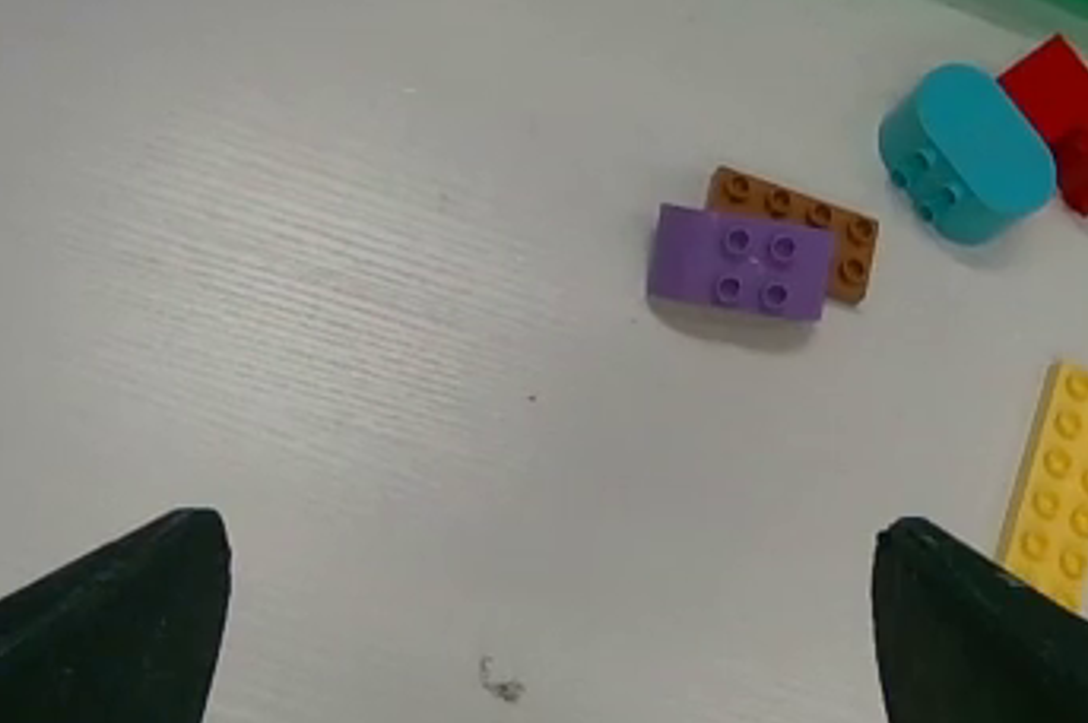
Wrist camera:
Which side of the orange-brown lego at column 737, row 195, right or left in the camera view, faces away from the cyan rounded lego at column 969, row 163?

left

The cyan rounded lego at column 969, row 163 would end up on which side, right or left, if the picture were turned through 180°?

left

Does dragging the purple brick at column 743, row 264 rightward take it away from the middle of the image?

yes

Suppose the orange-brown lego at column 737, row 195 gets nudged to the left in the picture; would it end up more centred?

yes

